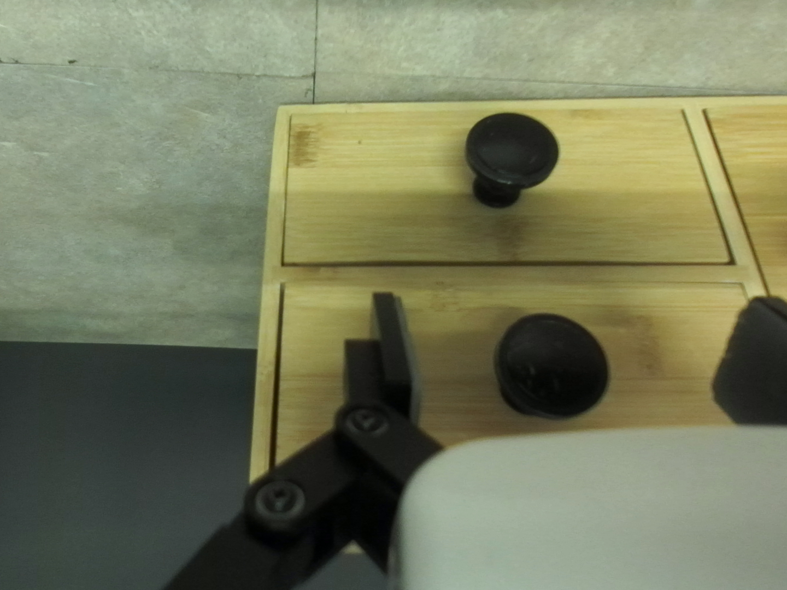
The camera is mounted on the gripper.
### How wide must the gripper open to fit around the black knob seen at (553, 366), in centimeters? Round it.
It's about 3 cm across.

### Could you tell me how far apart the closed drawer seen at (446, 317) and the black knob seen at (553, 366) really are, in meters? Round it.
roughly 0.04 m

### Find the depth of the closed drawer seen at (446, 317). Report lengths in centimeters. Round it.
I'd say 20 cm.

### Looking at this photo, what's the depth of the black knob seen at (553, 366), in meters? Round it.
The depth is 0.17 m.

